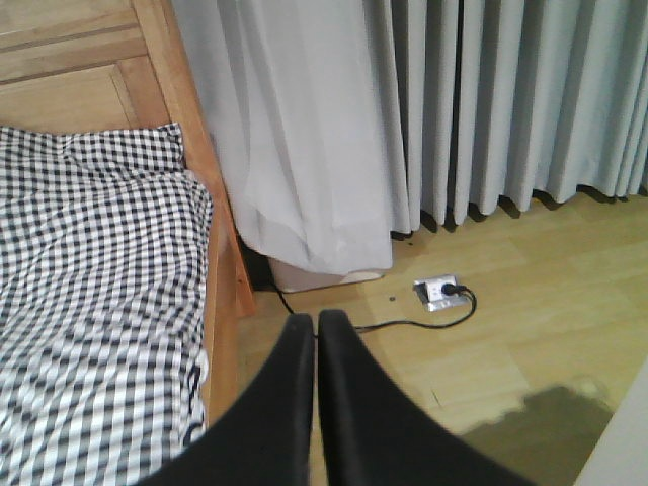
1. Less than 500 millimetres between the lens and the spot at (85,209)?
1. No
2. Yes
1.
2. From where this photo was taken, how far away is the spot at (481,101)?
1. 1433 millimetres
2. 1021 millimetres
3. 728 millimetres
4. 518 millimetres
1.
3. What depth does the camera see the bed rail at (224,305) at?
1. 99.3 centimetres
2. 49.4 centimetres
1.
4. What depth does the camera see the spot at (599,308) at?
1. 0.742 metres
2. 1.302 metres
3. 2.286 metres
2.
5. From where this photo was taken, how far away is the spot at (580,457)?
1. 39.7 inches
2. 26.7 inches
1.
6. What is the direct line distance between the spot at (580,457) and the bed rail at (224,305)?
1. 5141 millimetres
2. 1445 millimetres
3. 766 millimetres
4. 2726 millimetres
3.
